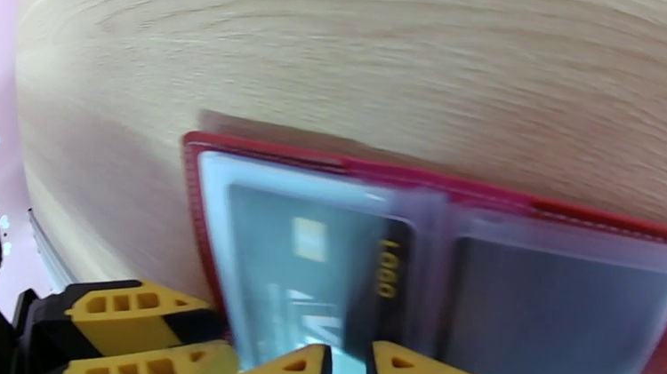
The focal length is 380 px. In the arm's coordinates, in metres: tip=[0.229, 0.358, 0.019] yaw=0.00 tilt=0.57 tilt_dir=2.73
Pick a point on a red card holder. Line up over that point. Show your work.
Red card holder: pixel (495, 197)
Where the gripper would land: (372, 335)
Gap right in the image ~ 0.028 m
Gap up in the image ~ 0.046 m
Image right, in the arm's axes = (cos(yaw), sin(yaw)) = (cos(0.00), sin(0.00)) = (1.000, 0.000)
Image up, in the arm's axes = (-sin(yaw), cos(yaw)) = (0.000, 1.000)
Move = gap right * image right + gap up * image up = 0.028 * (1.000, 0.000) + 0.046 * (0.000, 1.000) = (0.028, 0.046) m
Goal = tip + move = (0.229, 0.358) + (0.028, 0.046) = (0.257, 0.404) m
Length of the move = sqrt(0.028**2 + 0.046**2) = 0.054 m
Lined up already (within 0.02 m)? 0.054 >= 0.02, so no
